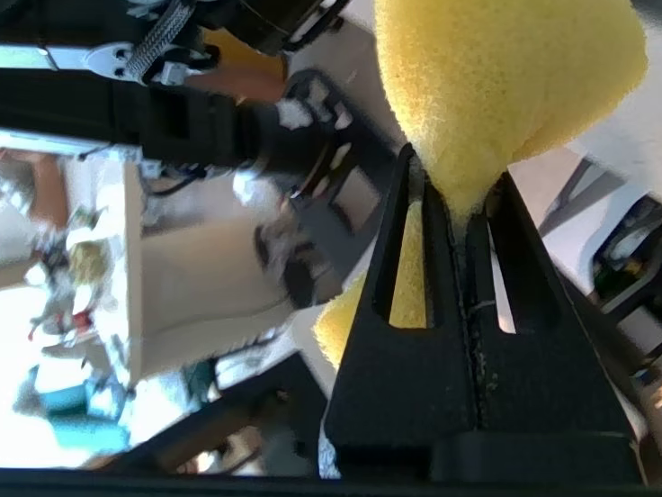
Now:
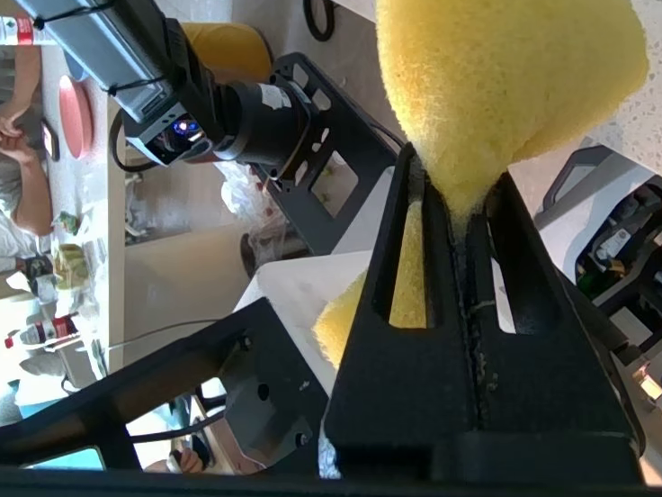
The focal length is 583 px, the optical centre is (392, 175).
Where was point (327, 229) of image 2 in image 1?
[347, 245]
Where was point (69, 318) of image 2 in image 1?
[87, 313]
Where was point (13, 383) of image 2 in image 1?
[33, 369]
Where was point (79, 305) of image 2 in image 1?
[97, 301]
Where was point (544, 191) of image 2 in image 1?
[559, 190]
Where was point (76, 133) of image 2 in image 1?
hidden
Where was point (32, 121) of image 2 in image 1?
hidden
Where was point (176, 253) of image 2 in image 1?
[190, 245]
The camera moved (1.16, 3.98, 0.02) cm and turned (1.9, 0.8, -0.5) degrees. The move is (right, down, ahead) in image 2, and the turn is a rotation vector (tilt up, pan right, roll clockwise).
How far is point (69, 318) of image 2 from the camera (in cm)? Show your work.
Match in image 1: (87, 313)
Lens distortion: small
Without the rotation = (87, 313) rotated by (-1.9, -0.8, 0.5) degrees = (73, 332)
Shift in y = 332 - 318 = 14 px
Pixels from centre = 332 - 175 = 157 px
Depth = (focal length × move down - pixels from centre × move ahead) / shift = (583 × 3.98 - 157 × 0.02) / 14 = (2320.34 - 3.14) / 14 = 2317.2 / 14 = 165.5 cm
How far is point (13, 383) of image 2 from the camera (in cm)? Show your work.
Match in image 1: (33, 369)
Lens distortion: small
Without the rotation = (33, 369) rotated by (-1.9, -0.8, 0.5) degrees = (16, 389)
Shift in y = 389 - 383 = 6 px, too small to triangulate
Estimated depth ≈ 346.0 cm
